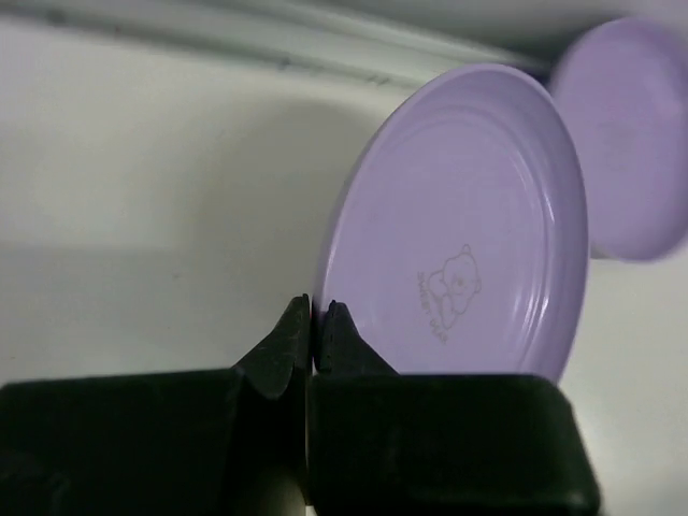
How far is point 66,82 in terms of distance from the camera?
0.211m

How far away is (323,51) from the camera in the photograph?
25.7 centimetres

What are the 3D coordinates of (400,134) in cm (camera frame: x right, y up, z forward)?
(2.0, 4.6, 15.7)

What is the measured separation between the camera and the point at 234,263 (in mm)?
245

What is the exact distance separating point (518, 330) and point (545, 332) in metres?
0.017

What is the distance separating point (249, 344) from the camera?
0.249 m

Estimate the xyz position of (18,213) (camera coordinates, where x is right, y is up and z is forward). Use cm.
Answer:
(-16.3, 2.2, 20.7)

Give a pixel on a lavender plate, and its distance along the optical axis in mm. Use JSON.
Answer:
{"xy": [462, 226], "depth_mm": 191}

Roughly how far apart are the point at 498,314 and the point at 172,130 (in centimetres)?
20.0

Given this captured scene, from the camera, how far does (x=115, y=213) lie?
22.2 cm

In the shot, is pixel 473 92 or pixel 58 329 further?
pixel 58 329

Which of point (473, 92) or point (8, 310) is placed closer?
point (473, 92)

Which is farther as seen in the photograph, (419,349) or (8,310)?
(8,310)

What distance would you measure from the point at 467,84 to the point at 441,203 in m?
0.048

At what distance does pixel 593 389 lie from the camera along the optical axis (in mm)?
353

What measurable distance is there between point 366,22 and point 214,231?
161mm

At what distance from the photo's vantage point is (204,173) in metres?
0.237

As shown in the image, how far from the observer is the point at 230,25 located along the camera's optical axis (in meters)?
0.240
